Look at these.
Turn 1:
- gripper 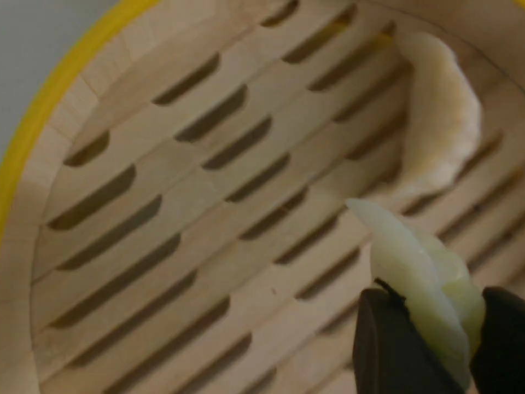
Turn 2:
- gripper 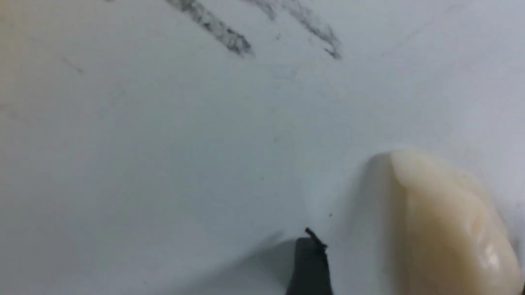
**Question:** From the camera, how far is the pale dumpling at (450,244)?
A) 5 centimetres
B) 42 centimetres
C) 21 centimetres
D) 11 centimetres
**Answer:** D)

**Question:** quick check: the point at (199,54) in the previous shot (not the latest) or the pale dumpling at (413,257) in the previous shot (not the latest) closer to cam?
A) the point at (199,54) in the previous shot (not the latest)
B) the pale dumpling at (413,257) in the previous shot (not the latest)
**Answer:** B)

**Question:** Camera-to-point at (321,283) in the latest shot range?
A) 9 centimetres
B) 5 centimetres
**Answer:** A)

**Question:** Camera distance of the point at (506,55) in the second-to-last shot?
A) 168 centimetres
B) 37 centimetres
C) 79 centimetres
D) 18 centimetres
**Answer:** D)

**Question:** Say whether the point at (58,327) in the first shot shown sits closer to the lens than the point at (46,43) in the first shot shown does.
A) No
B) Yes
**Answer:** B)

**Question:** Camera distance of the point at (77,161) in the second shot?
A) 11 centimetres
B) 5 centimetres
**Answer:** A)

